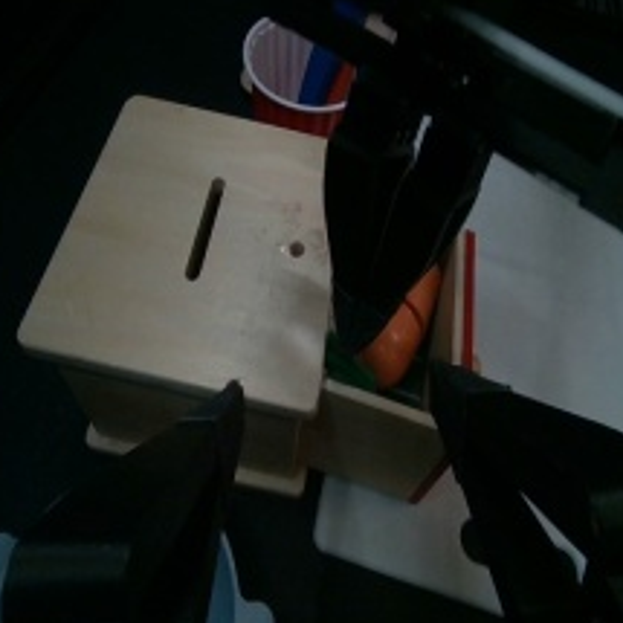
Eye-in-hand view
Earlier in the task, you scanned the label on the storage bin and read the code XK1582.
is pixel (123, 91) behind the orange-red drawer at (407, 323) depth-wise yes
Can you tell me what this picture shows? It shows a dimly lit view of a pale wooden box with a slotted top and an open compartment holding orange and green items, with dark gripper parts around it.
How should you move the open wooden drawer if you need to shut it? Push it gently and straight in
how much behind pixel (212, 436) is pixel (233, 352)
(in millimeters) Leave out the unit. 114
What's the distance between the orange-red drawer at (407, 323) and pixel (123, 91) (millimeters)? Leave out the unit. 383
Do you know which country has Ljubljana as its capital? Slovenia
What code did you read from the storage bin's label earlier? XK1582
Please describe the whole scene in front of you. A light wooden box with a slot and a small round hole in its top sits on a dark surface, with a red-edged drawer open at its side. Orange and green items lie in the drawer, and a red container with a white inside stands behind the box. A white board is on the right, and black gripper parts cover some of the view.
